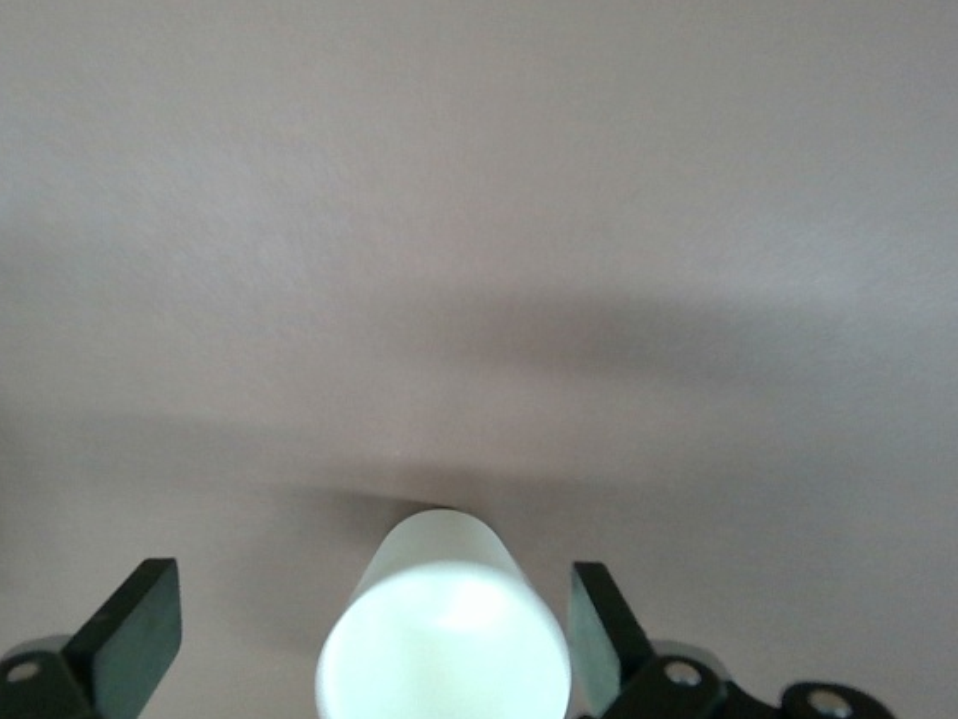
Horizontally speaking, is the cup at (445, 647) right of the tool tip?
Yes.
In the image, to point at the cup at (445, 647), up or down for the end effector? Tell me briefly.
Shift down.
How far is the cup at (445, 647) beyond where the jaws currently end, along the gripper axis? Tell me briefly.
Estimated 0.036 metres.
